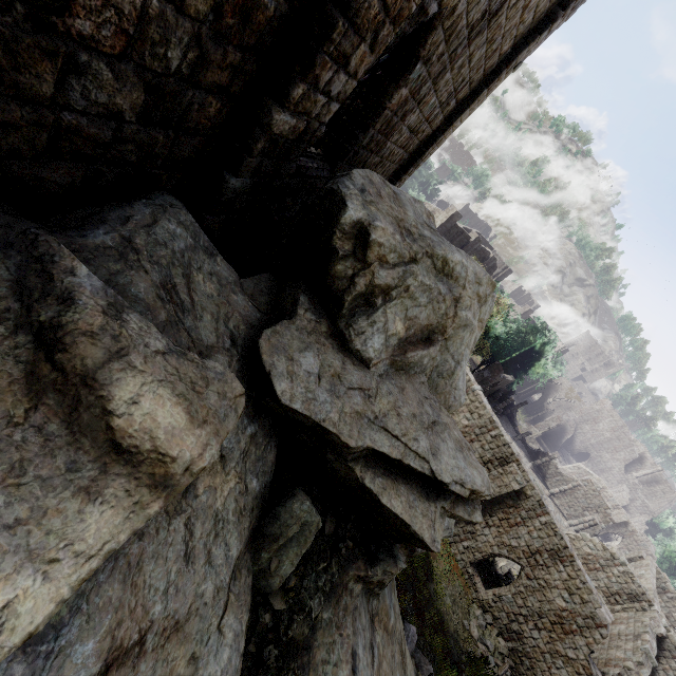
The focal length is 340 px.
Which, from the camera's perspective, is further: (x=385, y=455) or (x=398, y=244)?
(x=398, y=244)

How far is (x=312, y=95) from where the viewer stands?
3961mm

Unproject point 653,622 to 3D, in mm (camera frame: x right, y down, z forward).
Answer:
(19064, 17212, 20438)

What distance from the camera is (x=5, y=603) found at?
1405 mm

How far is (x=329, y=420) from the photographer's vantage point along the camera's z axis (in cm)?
413

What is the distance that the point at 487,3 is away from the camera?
632 centimetres

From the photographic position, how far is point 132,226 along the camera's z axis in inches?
126

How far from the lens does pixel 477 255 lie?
41938 millimetres

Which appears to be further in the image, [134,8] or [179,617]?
[179,617]

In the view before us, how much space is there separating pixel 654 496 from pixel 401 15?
93197 mm

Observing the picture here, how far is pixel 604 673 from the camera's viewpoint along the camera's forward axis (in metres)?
17.4

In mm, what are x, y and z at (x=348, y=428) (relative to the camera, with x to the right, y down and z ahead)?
(130, 1173, 4391)

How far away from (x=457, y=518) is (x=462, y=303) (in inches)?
166

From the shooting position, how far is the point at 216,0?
8.52ft

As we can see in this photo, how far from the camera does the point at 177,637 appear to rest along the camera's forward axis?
2480 millimetres

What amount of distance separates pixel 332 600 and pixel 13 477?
4.51m

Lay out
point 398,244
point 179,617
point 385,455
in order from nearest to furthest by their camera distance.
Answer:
point 179,617 < point 385,455 < point 398,244

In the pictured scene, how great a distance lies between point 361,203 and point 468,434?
68.3 ft

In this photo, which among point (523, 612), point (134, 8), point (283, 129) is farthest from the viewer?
point (523, 612)

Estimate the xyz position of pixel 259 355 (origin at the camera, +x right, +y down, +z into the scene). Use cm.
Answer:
(-90, 20, 385)

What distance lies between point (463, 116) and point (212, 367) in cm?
1257

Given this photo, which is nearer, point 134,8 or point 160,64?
point 134,8

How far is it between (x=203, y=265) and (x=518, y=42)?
1182 centimetres
